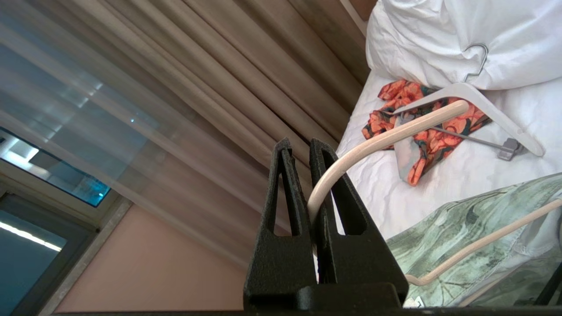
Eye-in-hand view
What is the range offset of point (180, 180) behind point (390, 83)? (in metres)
0.38m, approximately.
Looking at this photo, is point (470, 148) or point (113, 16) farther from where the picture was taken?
Point (113, 16) is more distant.
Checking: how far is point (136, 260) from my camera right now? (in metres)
I'd say 1.32m.
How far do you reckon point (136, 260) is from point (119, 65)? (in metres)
roughly 0.94m
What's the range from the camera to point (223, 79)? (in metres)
Roughly 1.46m from the viewpoint.
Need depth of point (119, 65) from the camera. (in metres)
It's about 1.34m away.
